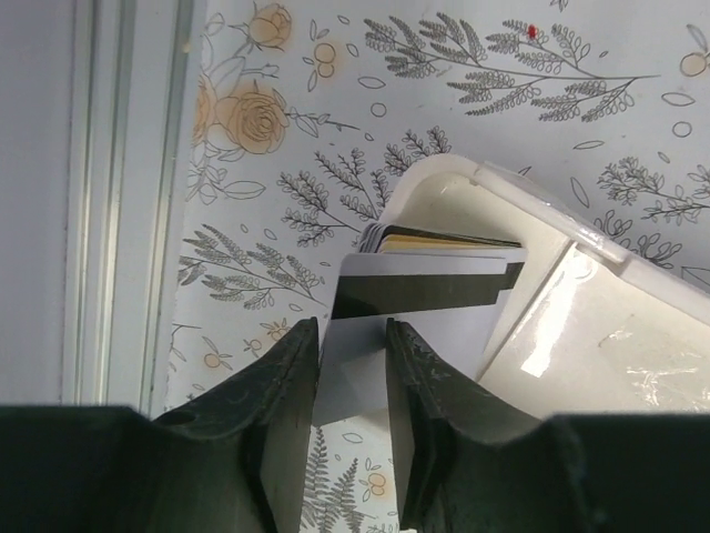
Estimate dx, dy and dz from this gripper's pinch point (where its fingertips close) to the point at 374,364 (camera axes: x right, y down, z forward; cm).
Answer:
(0.6, 1.1, 0.2)

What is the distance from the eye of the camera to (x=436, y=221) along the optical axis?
0.638ft

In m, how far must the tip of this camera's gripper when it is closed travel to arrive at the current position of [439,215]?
0.07

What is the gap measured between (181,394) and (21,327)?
11.1 cm

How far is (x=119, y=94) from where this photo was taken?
242 mm

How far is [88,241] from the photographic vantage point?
0.911ft

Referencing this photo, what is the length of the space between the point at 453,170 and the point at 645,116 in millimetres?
75

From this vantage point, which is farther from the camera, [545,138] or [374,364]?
[545,138]

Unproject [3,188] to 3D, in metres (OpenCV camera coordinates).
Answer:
(-0.178, -0.040, 0.243)

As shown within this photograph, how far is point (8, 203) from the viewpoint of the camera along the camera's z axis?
0.25m

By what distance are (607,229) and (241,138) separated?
16.1 cm

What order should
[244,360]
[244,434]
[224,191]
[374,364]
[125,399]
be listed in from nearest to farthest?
1. [244,434]
2. [374,364]
3. [224,191]
4. [244,360]
5. [125,399]

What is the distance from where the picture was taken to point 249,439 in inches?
2.37

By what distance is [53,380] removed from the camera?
12.15 inches

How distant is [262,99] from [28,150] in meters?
0.14

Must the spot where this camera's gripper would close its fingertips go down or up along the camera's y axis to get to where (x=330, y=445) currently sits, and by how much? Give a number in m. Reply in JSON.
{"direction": "down", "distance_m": 0.073}

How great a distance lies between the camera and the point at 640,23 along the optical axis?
0.567ft

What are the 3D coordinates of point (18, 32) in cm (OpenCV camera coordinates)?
(-15.8, -10.9, 22.5)

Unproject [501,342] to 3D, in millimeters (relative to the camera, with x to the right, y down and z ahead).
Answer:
(64, 33, 206)

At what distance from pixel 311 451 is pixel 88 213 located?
182 millimetres

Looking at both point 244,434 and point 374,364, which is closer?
point 244,434

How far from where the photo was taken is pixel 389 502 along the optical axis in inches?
9.76

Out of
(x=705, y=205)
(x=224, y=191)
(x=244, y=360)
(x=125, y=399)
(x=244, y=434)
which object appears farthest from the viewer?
(x=125, y=399)

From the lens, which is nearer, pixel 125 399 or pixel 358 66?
pixel 358 66

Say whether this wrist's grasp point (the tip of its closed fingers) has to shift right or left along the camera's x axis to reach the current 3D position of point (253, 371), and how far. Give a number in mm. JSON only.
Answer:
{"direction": "left", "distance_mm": 21}

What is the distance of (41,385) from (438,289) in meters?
0.28

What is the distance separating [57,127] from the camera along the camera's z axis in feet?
0.84
